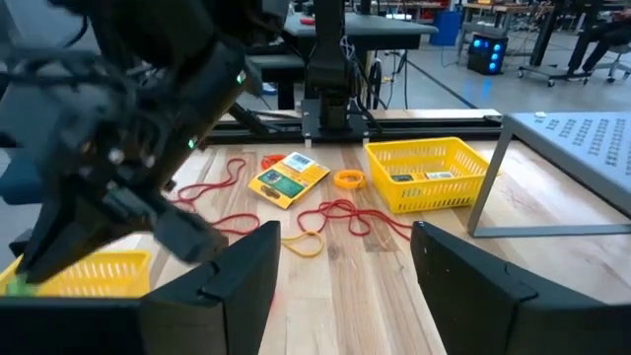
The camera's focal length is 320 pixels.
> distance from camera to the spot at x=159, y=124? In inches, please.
8 inches
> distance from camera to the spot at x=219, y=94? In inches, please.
8 inches
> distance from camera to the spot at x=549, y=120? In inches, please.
12 inches
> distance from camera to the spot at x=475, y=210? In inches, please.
15 inches
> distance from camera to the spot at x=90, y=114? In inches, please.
6 inches
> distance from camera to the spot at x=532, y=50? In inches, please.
173 inches
